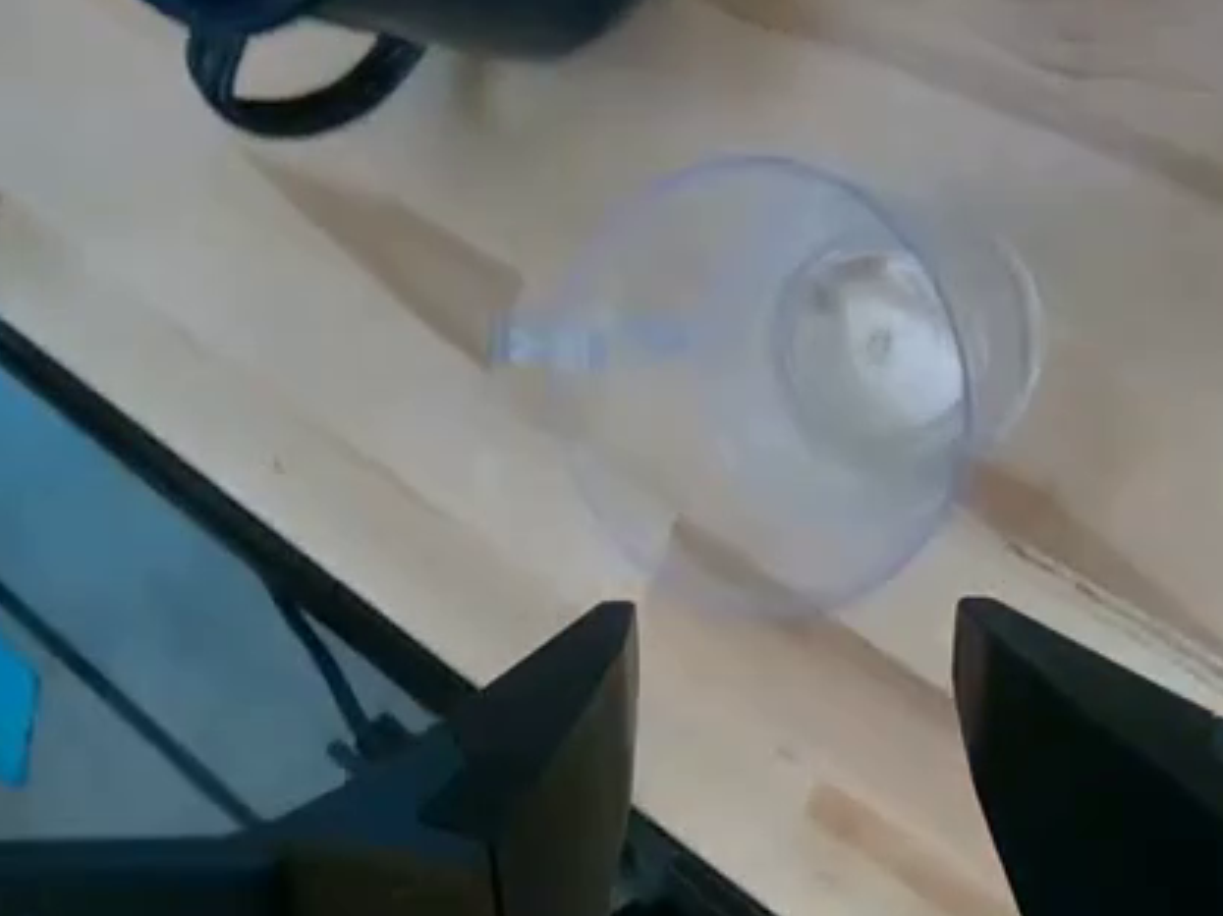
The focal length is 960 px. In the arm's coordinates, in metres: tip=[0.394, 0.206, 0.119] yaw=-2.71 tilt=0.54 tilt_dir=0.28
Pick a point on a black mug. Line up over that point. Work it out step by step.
Black mug: at (517, 1)
Spot straight below the gripper: (1051, 423)
Offset right in the image ~ -0.110 m
Offset up in the image ~ 0.089 m
Image right, in the arm's axes = (cos(yaw), sin(yaw)) = (cos(-2.71), sin(-2.71)) = (-0.908, -0.418)
Image up, in the arm's axes = (-sin(yaw), cos(yaw)) = (0.418, -0.908)
Move = offset right * image right + offset up * image up = -0.110 * (-0.908, -0.418) + 0.089 * (0.418, -0.908) = (0.137, -0.035) m
Goal = tip + move = (0.394, 0.206) + (0.137, -0.035) = (0.531, 0.171) m
Length of the move = sqrt(0.137**2 + (-0.035)**2) = 0.141 m
Lined up to begin with (within 0.02 m)? 0.141 >= 0.02, so no
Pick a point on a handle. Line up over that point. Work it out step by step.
Handle: at (281, 119)
Spot straight below the gripper: (1051, 423)
Offset right in the image ~ -0.173 m
Offset up in the image ~ 0.066 m
Image right, in the arm's axes = (cos(yaw), sin(yaw)) = (cos(-2.71), sin(-2.71)) = (-0.908, -0.418)
Image up, in the arm's axes = (-sin(yaw), cos(yaw)) = (0.418, -0.908)
Move = offset right * image right + offset up * image up = -0.173 * (-0.908, -0.418) + 0.066 * (0.418, -0.908) = (0.185, 0.012) m
Goal = tip + move = (0.394, 0.206) + (0.185, 0.012) = (0.579, 0.218) m
Length of the move = sqrt(0.185**2 + 0.012**2) = 0.185 m
Lined up to begin with (within 0.02 m)? 0.185 >= 0.02, so no
